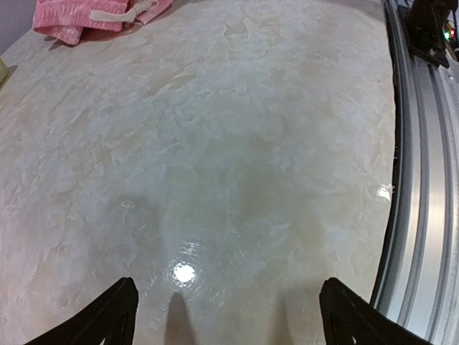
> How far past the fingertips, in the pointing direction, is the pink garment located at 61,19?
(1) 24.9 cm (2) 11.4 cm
1
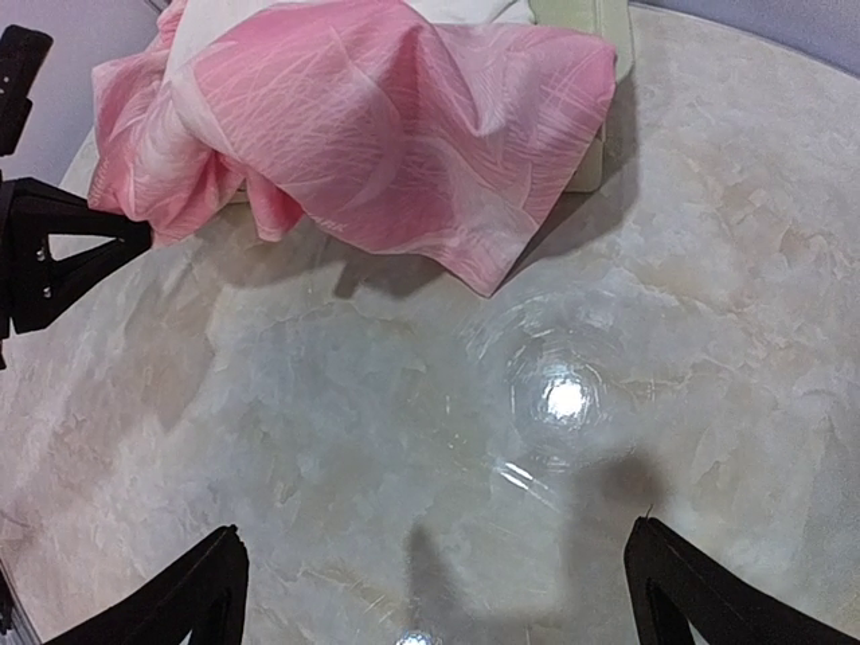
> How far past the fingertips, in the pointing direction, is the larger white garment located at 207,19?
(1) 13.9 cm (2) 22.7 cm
2
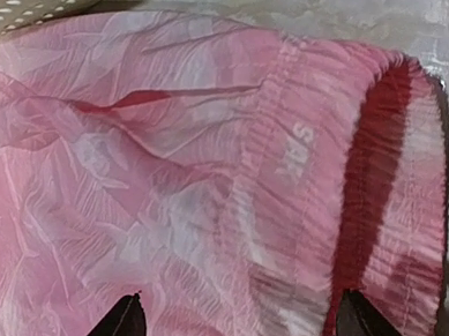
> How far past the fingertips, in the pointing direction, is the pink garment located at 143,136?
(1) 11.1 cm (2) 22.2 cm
1
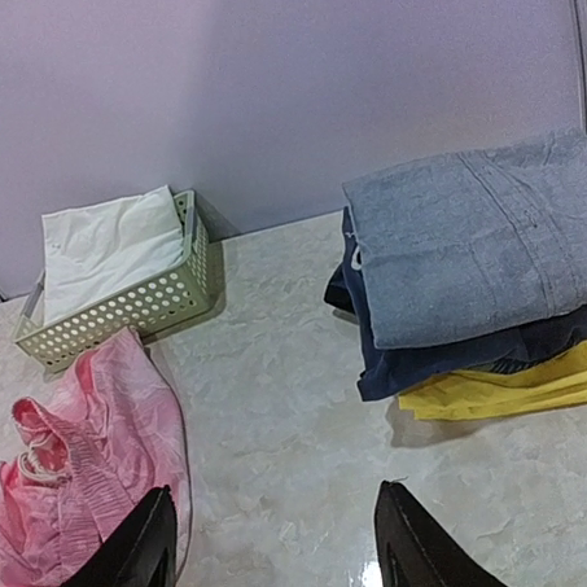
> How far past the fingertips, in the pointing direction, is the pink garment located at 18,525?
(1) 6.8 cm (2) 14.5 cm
2
